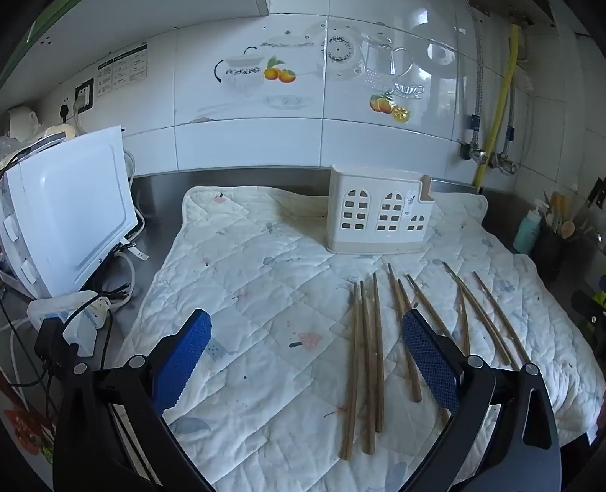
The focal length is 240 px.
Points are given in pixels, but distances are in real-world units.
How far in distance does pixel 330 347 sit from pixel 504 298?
330mm

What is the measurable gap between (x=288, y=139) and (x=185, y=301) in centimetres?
37.2

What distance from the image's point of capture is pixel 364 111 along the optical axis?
437 millimetres

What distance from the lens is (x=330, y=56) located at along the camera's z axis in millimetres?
369

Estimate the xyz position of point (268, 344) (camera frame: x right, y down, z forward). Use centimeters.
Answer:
(-3.8, 10.9, 24.5)

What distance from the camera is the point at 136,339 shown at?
8.82 inches

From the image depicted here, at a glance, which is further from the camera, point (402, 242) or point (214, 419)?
point (402, 242)

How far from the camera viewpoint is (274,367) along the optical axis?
22.0 centimetres

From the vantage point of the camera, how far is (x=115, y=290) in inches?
11.34

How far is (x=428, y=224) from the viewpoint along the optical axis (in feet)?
1.74

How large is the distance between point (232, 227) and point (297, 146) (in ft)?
0.72

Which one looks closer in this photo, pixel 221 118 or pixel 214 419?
pixel 214 419

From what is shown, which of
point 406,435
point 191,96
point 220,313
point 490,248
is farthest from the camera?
point 490,248

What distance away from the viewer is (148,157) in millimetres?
451

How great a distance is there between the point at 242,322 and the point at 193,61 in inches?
20.41

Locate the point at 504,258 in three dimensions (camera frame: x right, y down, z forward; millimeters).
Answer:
(472, 29, 402)

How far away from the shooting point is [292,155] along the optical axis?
48.5 centimetres

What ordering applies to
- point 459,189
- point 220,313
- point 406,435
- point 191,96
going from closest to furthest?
1. point 406,435
2. point 220,313
3. point 191,96
4. point 459,189

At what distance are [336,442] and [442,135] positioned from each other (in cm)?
62.6

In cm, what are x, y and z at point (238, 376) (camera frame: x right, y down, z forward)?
(-6.6, 13.2, 20.7)

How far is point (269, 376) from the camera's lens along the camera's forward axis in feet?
0.69

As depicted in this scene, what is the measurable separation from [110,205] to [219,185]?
24.8cm

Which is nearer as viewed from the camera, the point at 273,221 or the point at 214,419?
the point at 214,419
